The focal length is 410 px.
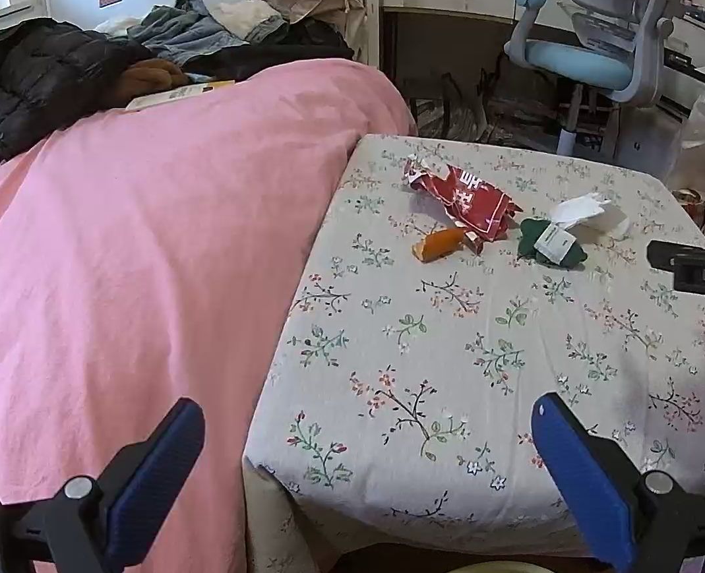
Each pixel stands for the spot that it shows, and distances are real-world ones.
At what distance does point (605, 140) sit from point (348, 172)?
1.27 m

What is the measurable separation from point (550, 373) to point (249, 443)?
21.2 centimetres

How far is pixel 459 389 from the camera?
0.26m

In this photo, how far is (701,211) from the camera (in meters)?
0.81

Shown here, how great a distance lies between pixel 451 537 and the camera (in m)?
0.24

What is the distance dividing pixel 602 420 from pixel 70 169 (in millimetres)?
639

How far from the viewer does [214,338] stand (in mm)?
269

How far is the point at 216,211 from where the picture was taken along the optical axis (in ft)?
1.15

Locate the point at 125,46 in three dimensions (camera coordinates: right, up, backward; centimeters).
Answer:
(-50.7, 52.9, -67.9)

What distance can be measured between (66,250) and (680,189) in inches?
52.86

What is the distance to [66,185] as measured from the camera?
0.40 meters

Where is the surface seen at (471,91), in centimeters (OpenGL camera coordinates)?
(50.4, 83.8, -154.3)

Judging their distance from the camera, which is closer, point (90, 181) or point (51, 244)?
point (51, 244)

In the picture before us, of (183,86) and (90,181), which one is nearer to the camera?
(90,181)

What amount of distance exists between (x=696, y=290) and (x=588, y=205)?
0.25m

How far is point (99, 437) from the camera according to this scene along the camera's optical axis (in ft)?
0.61

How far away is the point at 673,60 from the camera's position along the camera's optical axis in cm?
87.0

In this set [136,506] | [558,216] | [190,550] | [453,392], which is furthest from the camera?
[558,216]

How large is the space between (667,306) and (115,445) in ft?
1.52

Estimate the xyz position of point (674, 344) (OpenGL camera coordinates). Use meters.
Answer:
(0.285, -0.051, -0.274)

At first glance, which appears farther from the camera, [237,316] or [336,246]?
[336,246]

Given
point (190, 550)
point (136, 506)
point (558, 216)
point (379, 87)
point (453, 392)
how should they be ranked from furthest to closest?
point (379, 87) > point (558, 216) > point (453, 392) > point (190, 550) > point (136, 506)

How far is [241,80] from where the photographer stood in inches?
31.51
